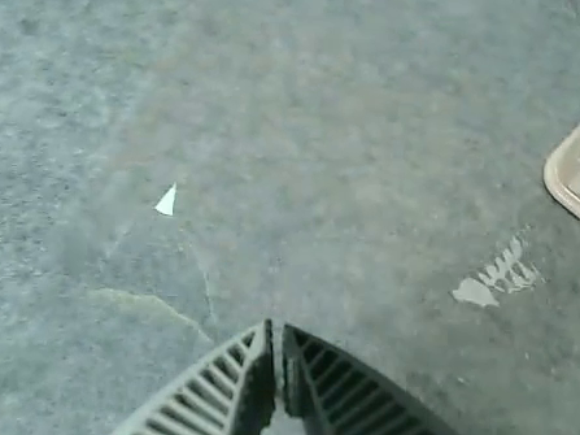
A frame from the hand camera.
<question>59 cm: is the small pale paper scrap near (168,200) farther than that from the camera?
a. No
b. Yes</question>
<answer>a. No</answer>
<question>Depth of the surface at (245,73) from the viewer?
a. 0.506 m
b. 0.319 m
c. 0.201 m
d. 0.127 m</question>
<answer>b. 0.319 m</answer>
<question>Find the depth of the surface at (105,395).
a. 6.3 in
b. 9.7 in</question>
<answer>b. 9.7 in</answer>
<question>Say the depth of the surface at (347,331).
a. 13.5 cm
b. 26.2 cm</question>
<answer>b. 26.2 cm</answer>
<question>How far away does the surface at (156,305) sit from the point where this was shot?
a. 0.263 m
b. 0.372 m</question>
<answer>a. 0.263 m</answer>
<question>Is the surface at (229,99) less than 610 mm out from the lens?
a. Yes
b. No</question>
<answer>a. Yes</answer>
